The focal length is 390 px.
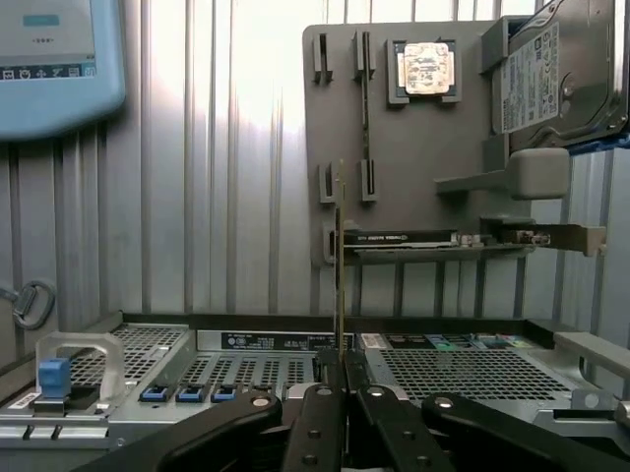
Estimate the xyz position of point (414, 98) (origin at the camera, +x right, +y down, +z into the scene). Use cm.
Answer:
(9.0, -12.7, 34.5)

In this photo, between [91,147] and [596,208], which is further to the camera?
[596,208]

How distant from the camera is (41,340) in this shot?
8.78 inches

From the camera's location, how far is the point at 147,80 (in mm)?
345

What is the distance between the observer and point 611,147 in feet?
0.738

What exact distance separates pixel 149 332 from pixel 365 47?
30.6cm

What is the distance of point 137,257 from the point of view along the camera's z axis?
1.168ft

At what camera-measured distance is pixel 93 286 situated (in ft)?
1.166

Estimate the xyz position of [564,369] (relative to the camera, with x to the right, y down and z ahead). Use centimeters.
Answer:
(18.8, 9.7, 28.8)

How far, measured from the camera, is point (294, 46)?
0.347 metres

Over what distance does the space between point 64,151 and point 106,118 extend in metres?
0.058

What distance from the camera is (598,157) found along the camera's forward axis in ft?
1.206

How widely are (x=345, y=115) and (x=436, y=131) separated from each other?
0.084 meters

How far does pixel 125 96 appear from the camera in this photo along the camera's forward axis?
0.321 metres

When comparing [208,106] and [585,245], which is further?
[208,106]

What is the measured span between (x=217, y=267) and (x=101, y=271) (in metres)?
0.106

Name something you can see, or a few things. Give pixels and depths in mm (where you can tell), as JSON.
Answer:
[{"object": "open computer case", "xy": [277, 345], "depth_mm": 350}, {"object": "ram", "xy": [341, 265]}, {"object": "processor chip", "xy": [426, 69], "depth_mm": 333}, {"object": "holder", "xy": [412, 147], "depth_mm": 350}, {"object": "hard drive", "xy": [560, 69], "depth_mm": 253}, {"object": "larger card", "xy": [422, 241], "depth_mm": 285}]

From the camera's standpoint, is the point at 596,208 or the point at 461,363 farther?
the point at 596,208
